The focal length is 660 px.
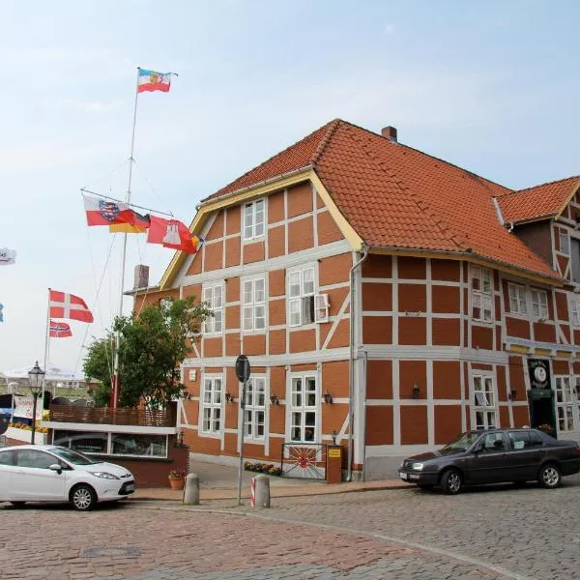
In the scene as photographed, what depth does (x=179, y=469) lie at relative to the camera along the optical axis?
17.4 metres

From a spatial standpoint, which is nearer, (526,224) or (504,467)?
(504,467)

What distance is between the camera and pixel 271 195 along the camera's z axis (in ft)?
73.9

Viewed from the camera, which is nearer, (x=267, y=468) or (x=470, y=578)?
(x=470, y=578)

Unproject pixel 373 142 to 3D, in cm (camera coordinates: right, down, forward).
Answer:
(317, -558, 2498)

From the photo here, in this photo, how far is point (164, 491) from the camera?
16.6 meters

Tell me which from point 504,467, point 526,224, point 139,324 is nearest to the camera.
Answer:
point 504,467

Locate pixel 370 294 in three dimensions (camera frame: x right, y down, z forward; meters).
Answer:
(2.31, 0.12, 18.84)

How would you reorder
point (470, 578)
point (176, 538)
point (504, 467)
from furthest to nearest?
point (504, 467), point (176, 538), point (470, 578)

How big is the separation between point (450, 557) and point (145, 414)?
34.8 ft

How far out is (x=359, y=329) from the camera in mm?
18594

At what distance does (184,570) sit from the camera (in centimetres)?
784

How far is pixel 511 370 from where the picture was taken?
21.2 metres

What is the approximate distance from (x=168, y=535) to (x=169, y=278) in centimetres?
1693

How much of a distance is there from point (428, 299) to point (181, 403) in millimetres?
10994

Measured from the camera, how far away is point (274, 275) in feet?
72.0

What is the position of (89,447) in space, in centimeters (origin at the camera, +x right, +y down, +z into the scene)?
(-531, 416, 1747)

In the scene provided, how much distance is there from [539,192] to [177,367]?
50.3 feet

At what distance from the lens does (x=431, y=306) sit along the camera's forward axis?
1930cm

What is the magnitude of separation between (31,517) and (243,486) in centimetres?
604

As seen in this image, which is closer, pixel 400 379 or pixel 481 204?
pixel 400 379

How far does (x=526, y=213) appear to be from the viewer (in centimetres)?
2462

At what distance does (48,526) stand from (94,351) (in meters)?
9.16
